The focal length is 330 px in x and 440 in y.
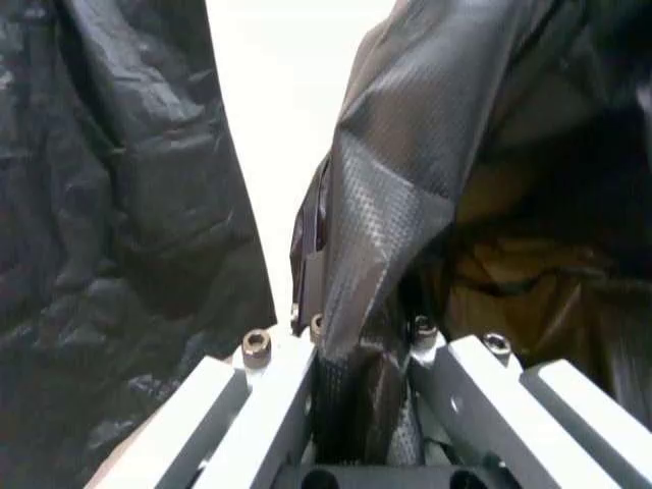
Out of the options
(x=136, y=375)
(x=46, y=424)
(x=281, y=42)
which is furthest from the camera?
(x=281, y=42)

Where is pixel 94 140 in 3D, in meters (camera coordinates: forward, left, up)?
(0.311, 0.222, 0.076)

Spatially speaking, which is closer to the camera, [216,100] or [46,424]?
[46,424]

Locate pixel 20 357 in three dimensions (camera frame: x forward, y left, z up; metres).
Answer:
(0.257, 0.242, -0.066)

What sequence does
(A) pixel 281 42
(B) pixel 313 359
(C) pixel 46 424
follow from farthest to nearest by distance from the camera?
(A) pixel 281 42 → (C) pixel 46 424 → (B) pixel 313 359

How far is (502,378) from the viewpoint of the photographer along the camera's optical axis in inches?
2.87

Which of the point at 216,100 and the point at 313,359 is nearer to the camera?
the point at 313,359

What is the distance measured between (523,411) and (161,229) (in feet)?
1.219

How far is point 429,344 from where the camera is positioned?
0.311 feet

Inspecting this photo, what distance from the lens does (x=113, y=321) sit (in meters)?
0.334

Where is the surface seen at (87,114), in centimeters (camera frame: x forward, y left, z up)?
(30.3, 22.3, 9.2)

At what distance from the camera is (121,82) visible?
0.320m

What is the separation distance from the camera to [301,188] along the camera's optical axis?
1.759 feet

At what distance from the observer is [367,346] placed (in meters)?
0.083

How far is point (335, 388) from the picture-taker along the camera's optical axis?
8.4 centimetres

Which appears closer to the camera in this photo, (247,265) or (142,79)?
(142,79)

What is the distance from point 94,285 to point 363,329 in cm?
33.8

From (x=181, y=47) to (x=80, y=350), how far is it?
0.843 ft

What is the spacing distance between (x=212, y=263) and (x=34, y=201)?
0.573 ft

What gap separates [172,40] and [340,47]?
339 mm

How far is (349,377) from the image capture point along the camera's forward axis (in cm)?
8.4

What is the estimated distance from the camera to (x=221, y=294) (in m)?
0.416

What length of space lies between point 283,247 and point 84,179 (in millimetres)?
267
